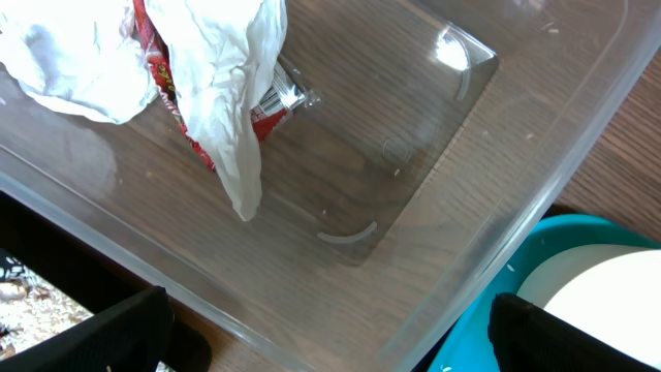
Operator: Is the spot at pixel (x=573, y=341) in excess of 3 cm from the lens? Answer yes or no.
Robot: yes
Operator: What's the depth of the spot at pixel (x=491, y=50) in this frame? (Unit: centimeters) Tell me briefly.
Robot: Depth: 19.5 cm.
Operator: Please tell me the depth of the spot at pixel (x=528, y=30) as seen from the camera. (Unit: centimeters) Tell me briefly.
Robot: 19.2 cm from the camera.
Operator: Tell me how far into the scene the spot at pixel (x=563, y=70) sits, measured from the camera. (Unit: centimeters) Tell me briefly.
Robot: Looks like 19.5 cm.
Operator: Of the spot at pixel (x=353, y=39) and the spot at pixel (x=353, y=340), which is a longer way from the camera? Answer in a sentence.
Robot: It would be the spot at pixel (x=353, y=340).
Operator: From this vantage point, how far off is the spot at pixel (x=307, y=155)? (Unit: centimeters) Answer in a sentence.
Robot: I'd say 21.1 cm.
Operator: how far is the spot at pixel (x=573, y=341) from the spot at pixel (x=491, y=50) in real life
(Unit: centimeters) Tell me briefly.
Robot: About 17.6 cm, straight-line.
